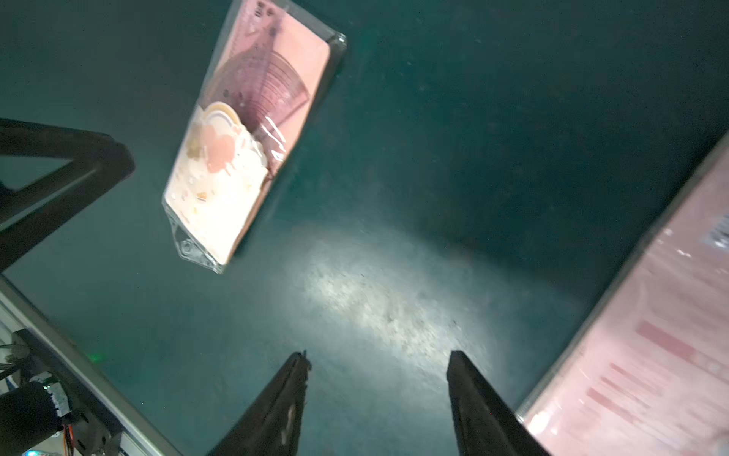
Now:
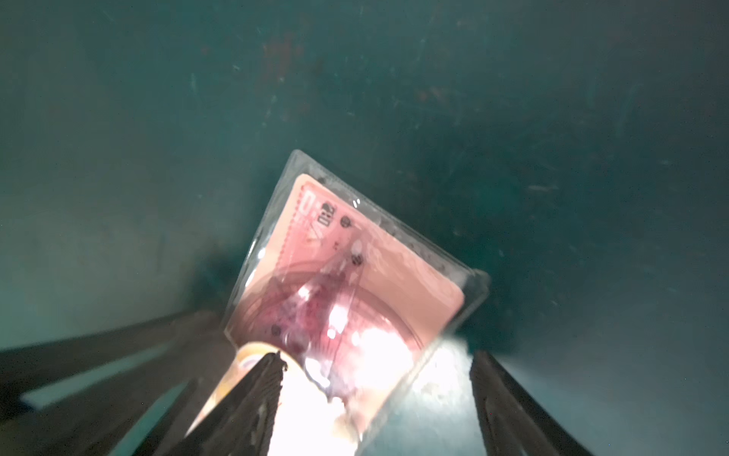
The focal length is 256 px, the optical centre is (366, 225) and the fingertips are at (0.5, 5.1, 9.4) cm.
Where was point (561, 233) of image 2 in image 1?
[413, 12]
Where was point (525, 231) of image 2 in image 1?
[392, 15]
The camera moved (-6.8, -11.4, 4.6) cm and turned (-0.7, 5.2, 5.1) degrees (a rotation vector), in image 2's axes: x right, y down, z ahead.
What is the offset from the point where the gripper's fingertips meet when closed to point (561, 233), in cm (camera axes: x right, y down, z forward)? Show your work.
Same point in image 1: (413, 12)
Lens distortion: small, but non-square pixels can throw off triangulation
Depth ≈ 9.2 cm
Right of the camera = (x − centre x) × depth ÷ focal length = (561 − 366) × 9.2 ÷ 256 = 7.0 cm
Down from the camera = (y − centre y) × depth ÷ focal length = (233 − 225) × 9.2 ÷ 256 = 0.3 cm
Offset = (right, down, depth) − fingertips = (7.0, 0.3, 9.2) − (0.5, 5.1, 9.4) = (6.5, -4.8, -0.2) cm
If I closed now, would that point be between the fingertips? no
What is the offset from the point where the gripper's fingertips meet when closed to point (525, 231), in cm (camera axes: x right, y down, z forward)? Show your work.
Same point in image 1: (392, 15)
Lens distortion: small, but non-square pixels can throw off triangulation
Depth ≈ 9.5 cm
Right of the camera = (x − centre x) × depth ÷ focal length = (525 − 366) × 9.5 ÷ 256 = 5.9 cm
Down from the camera = (y − centre y) × depth ÷ focal length = (231 − 225) × 9.5 ÷ 256 = 0.2 cm
Offset = (right, down, depth) − fingertips = (5.9, 0.2, 9.5) − (0.5, 5.1, 9.4) = (5.4, -4.9, 0.1) cm
If I closed now, would that point be between the fingertips? no
